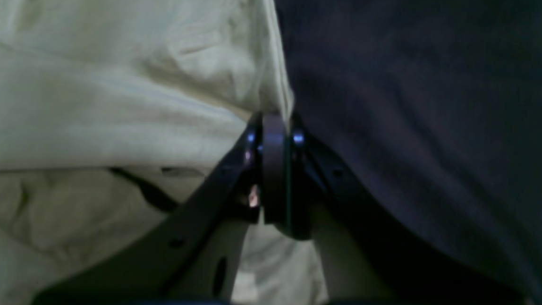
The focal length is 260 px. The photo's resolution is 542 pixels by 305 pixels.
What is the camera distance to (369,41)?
0.17 meters

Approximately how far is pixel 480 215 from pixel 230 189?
18.3cm

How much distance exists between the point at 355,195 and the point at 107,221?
0.14m

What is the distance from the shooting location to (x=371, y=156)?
174 mm

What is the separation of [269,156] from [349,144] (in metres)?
0.10

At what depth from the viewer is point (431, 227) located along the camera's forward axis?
17.4 centimetres

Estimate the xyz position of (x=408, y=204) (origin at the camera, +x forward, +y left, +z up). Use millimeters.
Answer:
(175, -95, -36)

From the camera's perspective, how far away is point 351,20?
6.66 inches

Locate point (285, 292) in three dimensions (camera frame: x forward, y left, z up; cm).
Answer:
(17.7, -1.0, -9.6)

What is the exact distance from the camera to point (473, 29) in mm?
158

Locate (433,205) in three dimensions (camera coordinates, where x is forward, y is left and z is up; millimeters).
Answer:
(173, -111, -36)

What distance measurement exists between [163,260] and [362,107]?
0.15m

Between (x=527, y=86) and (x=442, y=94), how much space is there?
5.3cm

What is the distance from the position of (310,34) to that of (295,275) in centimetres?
16.4

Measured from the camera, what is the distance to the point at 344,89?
0.567 ft

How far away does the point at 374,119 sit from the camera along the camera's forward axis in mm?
172

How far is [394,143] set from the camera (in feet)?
0.56

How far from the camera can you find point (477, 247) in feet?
0.56
